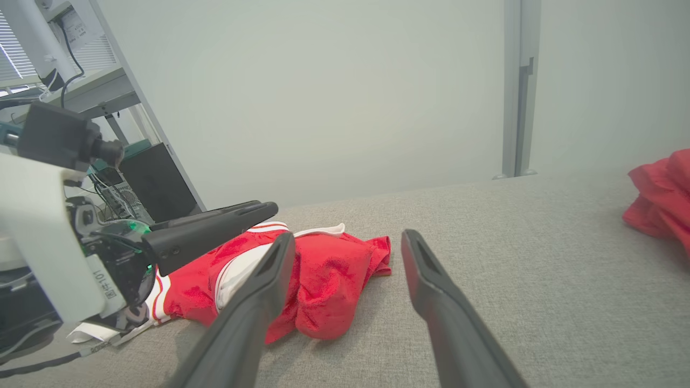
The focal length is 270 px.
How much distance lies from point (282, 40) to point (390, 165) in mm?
401

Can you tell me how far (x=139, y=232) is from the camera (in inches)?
5.89

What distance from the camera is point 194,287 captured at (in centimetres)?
31.1

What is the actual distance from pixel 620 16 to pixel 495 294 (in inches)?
25.85

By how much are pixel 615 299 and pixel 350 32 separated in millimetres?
646

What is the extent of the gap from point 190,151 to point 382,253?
2.650 feet

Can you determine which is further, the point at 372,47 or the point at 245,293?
the point at 372,47

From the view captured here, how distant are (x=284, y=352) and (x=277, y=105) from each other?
64.3 cm

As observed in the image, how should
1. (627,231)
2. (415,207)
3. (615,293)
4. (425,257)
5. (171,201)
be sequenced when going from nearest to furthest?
(425,257), (615,293), (627,231), (415,207), (171,201)

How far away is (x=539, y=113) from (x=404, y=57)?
0.33 m

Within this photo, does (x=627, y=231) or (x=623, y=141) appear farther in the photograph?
(x=623, y=141)

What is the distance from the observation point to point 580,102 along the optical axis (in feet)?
1.85

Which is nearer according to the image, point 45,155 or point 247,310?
point 247,310

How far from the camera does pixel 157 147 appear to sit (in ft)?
5.32

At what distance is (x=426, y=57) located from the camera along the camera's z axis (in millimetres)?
583

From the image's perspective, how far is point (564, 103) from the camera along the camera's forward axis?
57.4 centimetres

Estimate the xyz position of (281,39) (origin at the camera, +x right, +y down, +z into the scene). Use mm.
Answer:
(-150, -419, 620)

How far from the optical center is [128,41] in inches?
27.17

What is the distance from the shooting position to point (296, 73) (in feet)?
2.15

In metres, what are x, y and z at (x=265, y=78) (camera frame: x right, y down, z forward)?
(-0.202, -0.353, 0.673)

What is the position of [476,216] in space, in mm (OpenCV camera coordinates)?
(163, -1, 330)

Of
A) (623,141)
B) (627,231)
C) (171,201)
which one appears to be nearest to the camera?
(627,231)

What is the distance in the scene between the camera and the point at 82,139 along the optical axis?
146 mm
